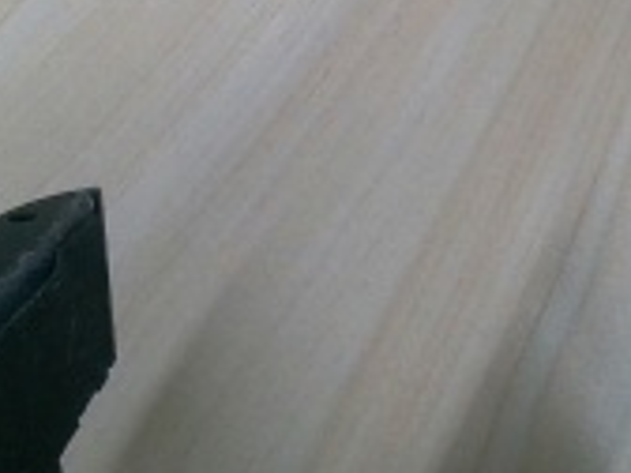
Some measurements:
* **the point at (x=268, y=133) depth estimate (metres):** 0.139
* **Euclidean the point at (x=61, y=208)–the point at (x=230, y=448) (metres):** 0.050
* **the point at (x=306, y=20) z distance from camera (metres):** 0.148
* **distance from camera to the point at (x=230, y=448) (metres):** 0.120
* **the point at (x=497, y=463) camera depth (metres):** 0.121
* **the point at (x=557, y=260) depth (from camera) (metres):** 0.133
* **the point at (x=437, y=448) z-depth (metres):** 0.121
